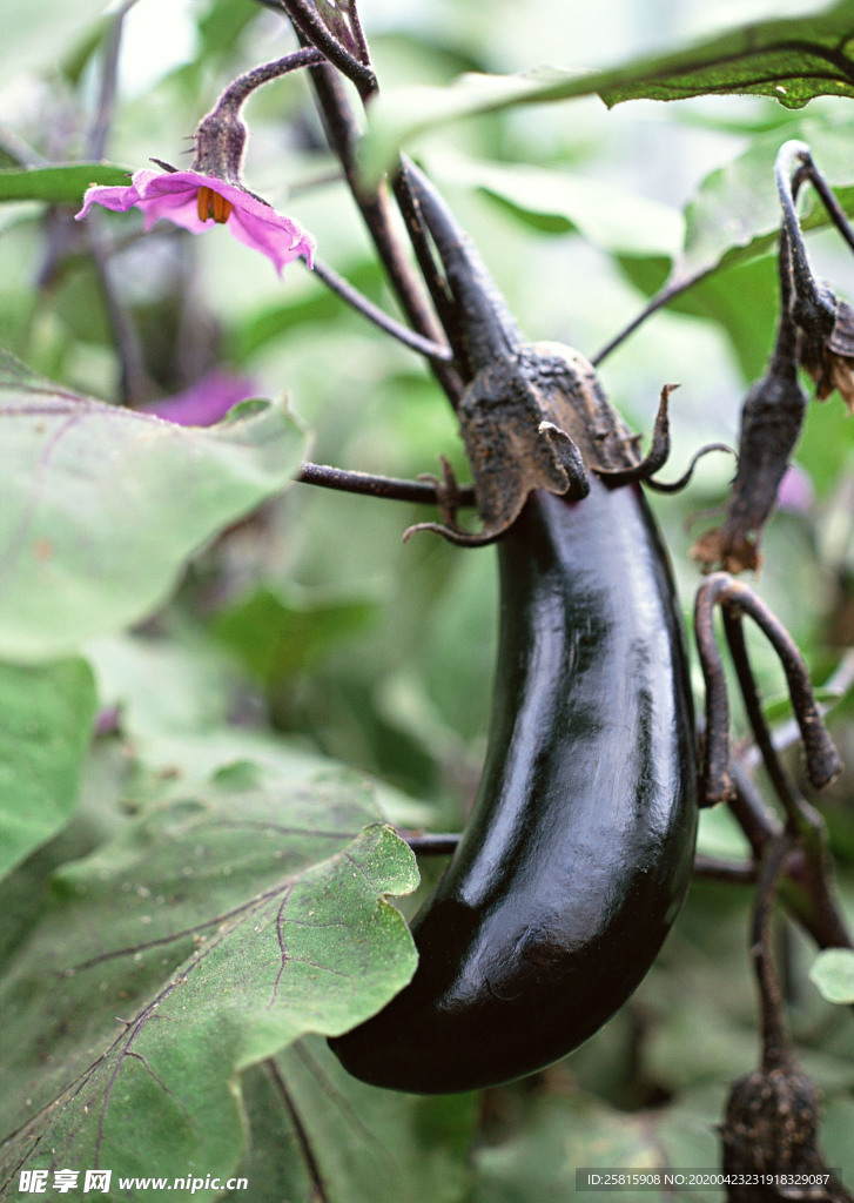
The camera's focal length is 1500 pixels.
Operator: How far from the camera would you say the eggplant is?
Robot: 30.8 centimeters.
Operator: Estimate how far from the lens the flower petal located at (x=186, y=212) is.
Robot: 34.6 centimeters.
Operator: How far is the spot at (x=564, y=940) from me, looking through this camera?
Robot: 29.7 centimeters.
Operator: How far is the spot at (x=533, y=979) from me, looking through this camera?
Robot: 29.7 centimeters.
Operator: Any idea how far the eggplant located at (x=553, y=778) is from the flower petal located at (x=186, y=212)?
Robot: 15.5 centimeters.
Operator: Distance of the spot at (x=618, y=624) relative to the spot at (x=535, y=799)?
Robot: 4.2 centimeters.
Operator: From the camera, how far is the spot at (x=535, y=799)?
Robot: 30.8 centimeters.
Operator: i need the depth for the spot at (x=618, y=624)
Robot: 31.8 centimeters.
